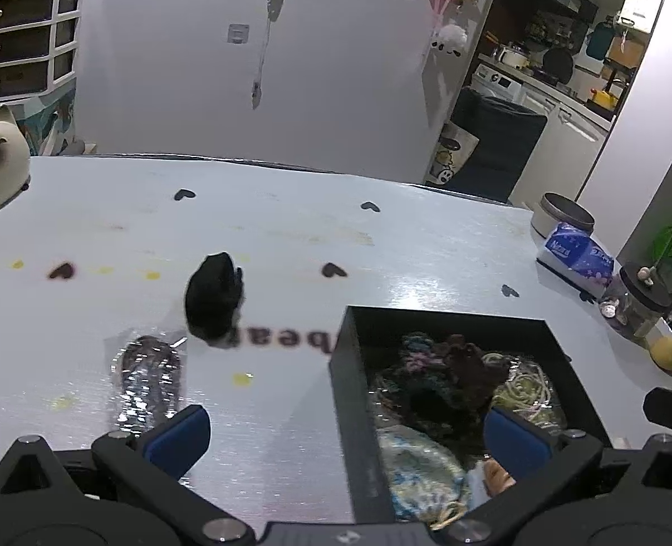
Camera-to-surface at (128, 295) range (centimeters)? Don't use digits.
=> Thirty-five centimetres.
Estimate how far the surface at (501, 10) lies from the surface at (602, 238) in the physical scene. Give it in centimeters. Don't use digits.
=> Two hundred nineteen centimetres.
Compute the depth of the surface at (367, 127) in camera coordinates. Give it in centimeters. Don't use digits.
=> One hundred twenty-one centimetres.
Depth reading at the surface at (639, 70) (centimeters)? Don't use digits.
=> One hundred forty-two centimetres.
